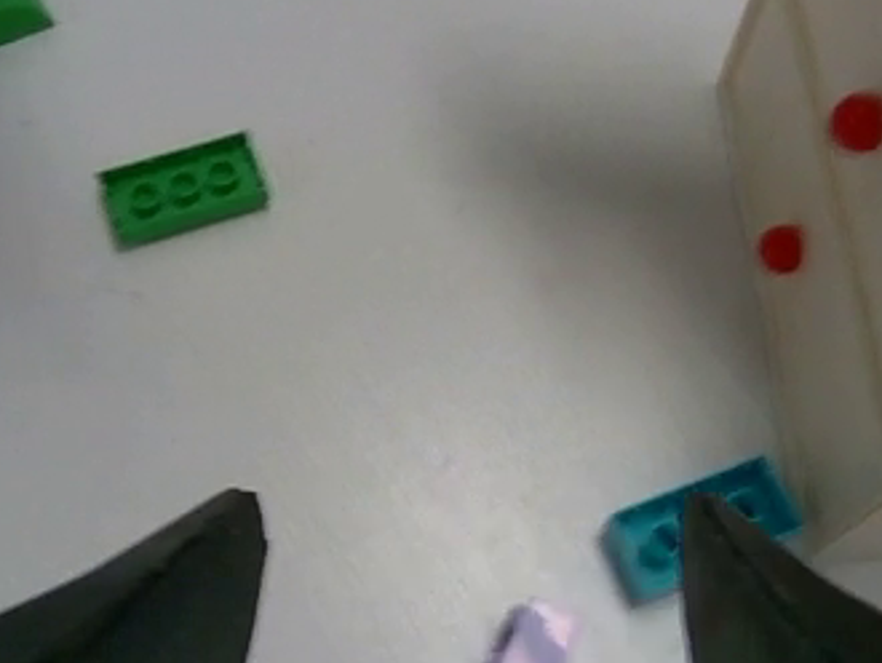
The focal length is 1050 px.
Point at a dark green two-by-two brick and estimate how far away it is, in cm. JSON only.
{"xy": [196, 185], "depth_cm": 42.5}
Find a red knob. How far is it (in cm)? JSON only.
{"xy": [861, 116], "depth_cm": 32.1}
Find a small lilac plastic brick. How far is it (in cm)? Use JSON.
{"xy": [527, 658], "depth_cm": 34.2}
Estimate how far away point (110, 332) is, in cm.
41.0
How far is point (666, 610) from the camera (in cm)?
38.4
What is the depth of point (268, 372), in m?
0.409
